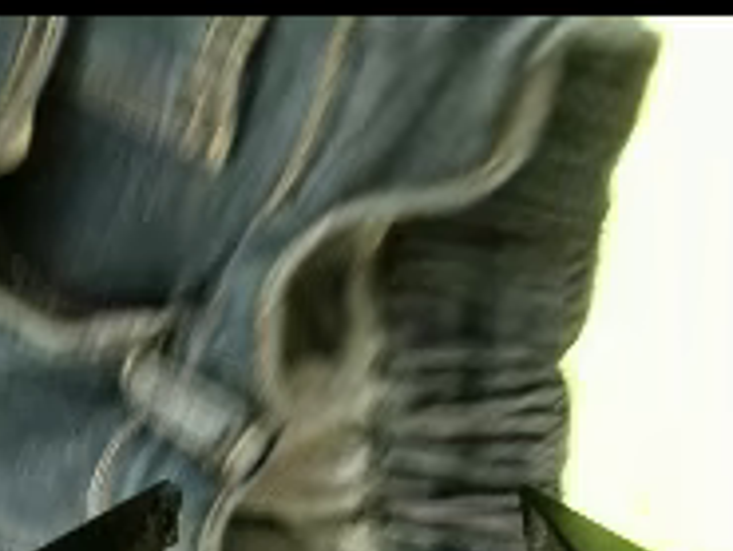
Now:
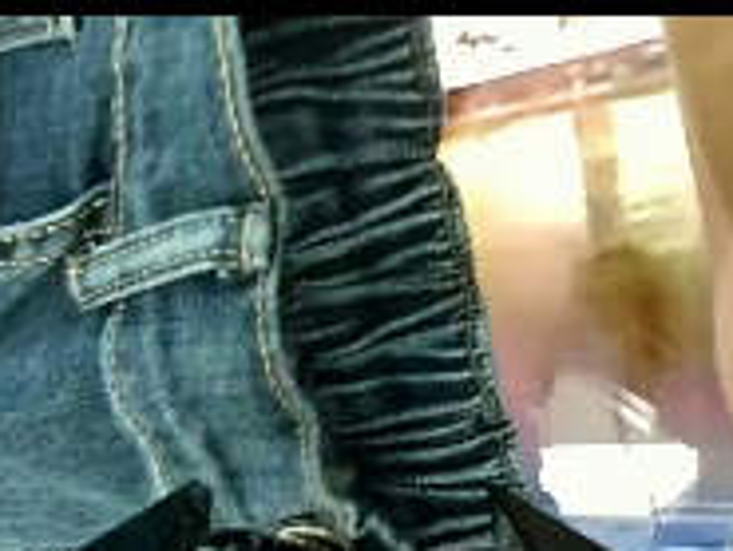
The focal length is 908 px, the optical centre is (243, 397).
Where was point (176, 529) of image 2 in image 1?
on the gripper
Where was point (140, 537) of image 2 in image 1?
on the gripper
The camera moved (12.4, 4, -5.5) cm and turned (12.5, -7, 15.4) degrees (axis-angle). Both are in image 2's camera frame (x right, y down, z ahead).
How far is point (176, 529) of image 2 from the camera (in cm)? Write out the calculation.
In image 1: it moves with the camera, so can't triangulate
Depth ≈ 14.3 cm
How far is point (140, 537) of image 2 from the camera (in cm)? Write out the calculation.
In image 1: it moves with the camera, so can't triangulate
Depth ≈ 13.9 cm
